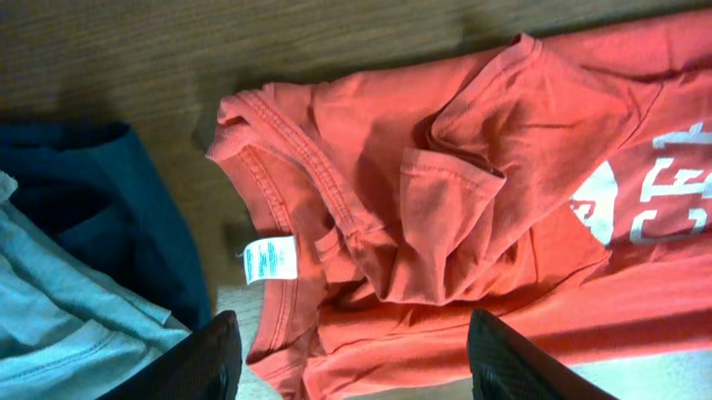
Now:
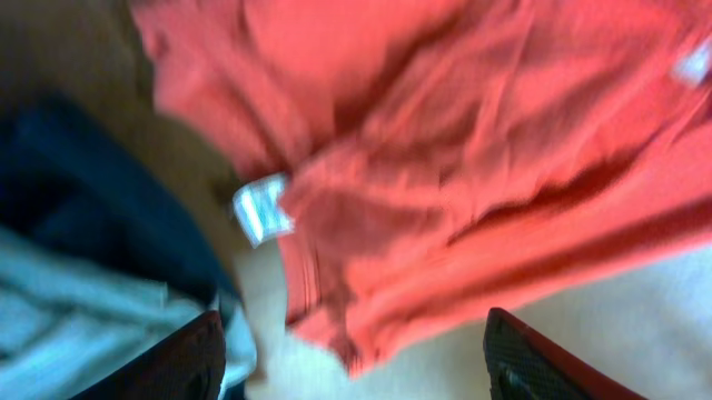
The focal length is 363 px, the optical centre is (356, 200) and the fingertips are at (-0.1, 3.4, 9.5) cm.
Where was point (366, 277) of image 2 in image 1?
[336, 334]
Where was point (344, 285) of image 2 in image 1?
[314, 335]
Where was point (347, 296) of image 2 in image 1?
[313, 345]
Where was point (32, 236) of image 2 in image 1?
[58, 240]
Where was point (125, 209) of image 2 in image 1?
[152, 235]
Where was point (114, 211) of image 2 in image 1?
[141, 234]
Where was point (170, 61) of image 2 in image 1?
[236, 129]
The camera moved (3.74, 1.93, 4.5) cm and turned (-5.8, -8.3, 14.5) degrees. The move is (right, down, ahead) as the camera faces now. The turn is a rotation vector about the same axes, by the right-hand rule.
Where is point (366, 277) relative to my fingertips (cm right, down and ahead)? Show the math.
In image 1: (336, 334)
Lens distortion: small
With the camera's turn undone = (336, 334) rotated by (5.8, 8.3, -14.5) degrees = (417, 289)
Disparity in x = 417 - 366 = 51 px
Pixels from centre = 417 - 356 = 61 px
Depth = (focal length * move right - pixels from centre * move ahead) / disparity = (363 * 3.74 - 61 * 4.5) / 51 = (1357.62 - 274.5) / 51 = 1083.12 / 51 = 21.2 cm
Right of the camera = (x - centre x) * depth / focal length = (366 - 356) * 21.2 / 363 = 0.6 cm
Down from the camera = (y - centre y) * depth / focal length = (277 - 200) * 21.2 / 363 = 4.5 cm
From the fingertips = (right, down, depth) - fingertips = (0.6, 4.5, 21.2) - (-0.1, 3.4, 9.5) = (0.7, 1.1, 11.7) cm
Between the fingers? no
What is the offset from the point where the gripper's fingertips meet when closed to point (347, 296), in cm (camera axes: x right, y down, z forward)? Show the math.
In image 1: (313, 345)
Lens distortion: small
With the camera's turn undone = (313, 345) rotated by (5.8, 8.3, -14.5) degrees = (398, 304)
Disparity in x = 398 - 347 = 51 px
Pixels from centre = 398 - 356 = 42 px
Depth = (focal length * move right - pixels from centre * move ahead) / disparity = (363 * 3.74 - 42 * 4.5) / 51 = (1357.62 - 189) / 51 = 1168.62 / 51 = 22.9 cm
Right of the camera = (x - centre x) * depth / focal length = (347 - 356) * 22.9 / 363 = -0.6 cm
Down from the camera = (y - centre y) * depth / focal length = (296 - 200) * 22.9 / 363 = 6.1 cm
From the fingertips = (right, down, depth) - fingertips = (-0.6, 6.1, 22.9) - (-0.1, 3.4, 9.5) = (-0.5, 2.7, 13.4) cm
Between the fingers? no
